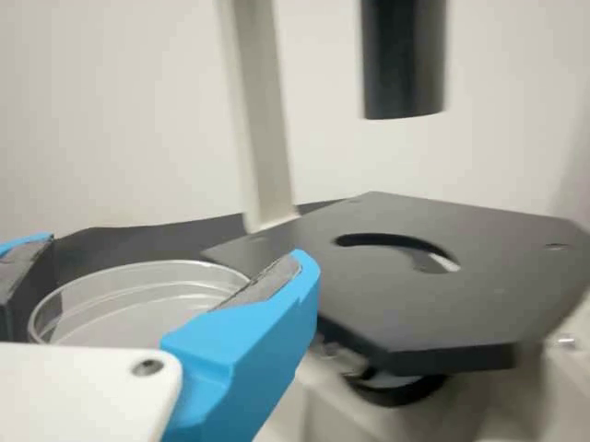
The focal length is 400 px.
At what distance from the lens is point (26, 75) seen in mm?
682

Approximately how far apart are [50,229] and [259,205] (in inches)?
25.07

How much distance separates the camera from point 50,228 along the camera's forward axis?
0.775 meters

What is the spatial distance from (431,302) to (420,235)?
0.232 feet

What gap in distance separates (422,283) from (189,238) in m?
0.501

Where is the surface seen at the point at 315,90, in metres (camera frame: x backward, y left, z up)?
(-0.691, -0.042, 0.226)

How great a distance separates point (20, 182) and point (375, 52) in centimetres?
76.4

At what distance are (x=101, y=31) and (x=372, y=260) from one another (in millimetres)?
667

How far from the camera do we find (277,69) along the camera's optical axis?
1.013ft

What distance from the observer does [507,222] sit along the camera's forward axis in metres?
0.234

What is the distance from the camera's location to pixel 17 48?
0.666m

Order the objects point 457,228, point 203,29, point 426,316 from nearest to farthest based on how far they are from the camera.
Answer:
point 426,316
point 457,228
point 203,29

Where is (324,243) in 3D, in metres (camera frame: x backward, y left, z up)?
(-0.242, -0.020, -0.013)

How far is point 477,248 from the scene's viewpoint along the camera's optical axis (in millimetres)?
209

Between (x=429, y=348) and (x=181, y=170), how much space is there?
67.7 centimetres

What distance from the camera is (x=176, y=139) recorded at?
0.736m

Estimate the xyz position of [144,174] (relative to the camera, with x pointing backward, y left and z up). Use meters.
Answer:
(-0.752, 0.274, 0.088)

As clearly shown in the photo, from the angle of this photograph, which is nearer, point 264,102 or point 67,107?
point 264,102

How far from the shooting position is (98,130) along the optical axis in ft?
2.364

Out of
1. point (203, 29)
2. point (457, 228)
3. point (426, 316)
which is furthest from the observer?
point (203, 29)

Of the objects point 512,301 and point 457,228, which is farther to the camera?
point 457,228

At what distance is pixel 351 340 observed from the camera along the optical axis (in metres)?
0.160

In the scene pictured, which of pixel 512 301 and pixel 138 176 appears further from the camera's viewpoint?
pixel 138 176
